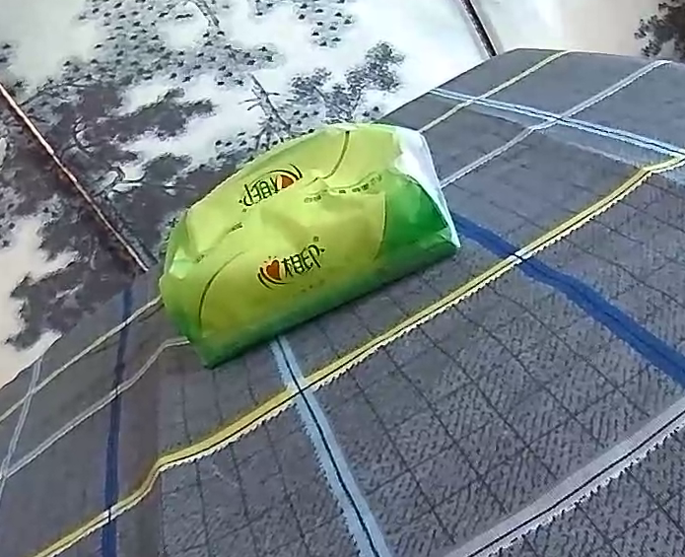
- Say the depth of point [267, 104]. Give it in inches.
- 25.4 inches
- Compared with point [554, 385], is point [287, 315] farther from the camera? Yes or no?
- yes
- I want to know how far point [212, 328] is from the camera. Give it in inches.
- 10.9 inches
